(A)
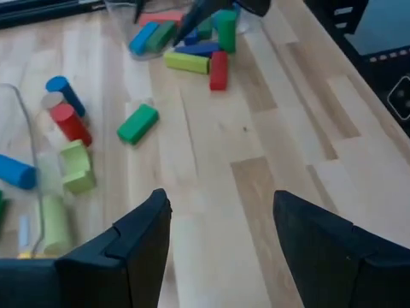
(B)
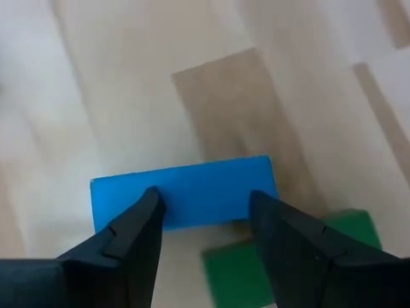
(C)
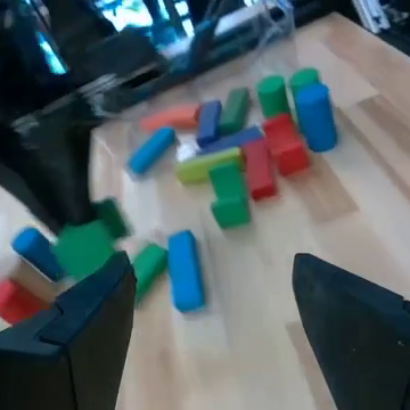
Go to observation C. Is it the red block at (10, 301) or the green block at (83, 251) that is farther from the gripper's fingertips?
red block
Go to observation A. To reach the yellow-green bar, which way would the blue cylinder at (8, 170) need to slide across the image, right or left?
right
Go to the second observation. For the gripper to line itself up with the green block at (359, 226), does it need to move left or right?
right
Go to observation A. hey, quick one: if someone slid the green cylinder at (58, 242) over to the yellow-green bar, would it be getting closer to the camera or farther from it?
farther
